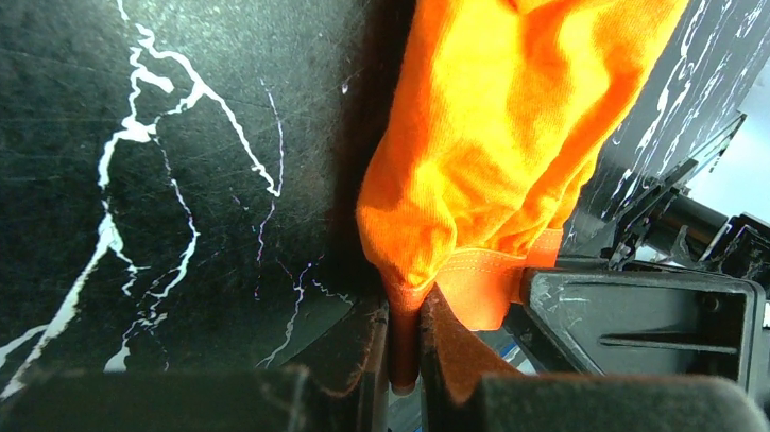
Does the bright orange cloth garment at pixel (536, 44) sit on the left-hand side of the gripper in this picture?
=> No
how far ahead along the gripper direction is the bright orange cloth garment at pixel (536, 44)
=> About 2.1 centimeters
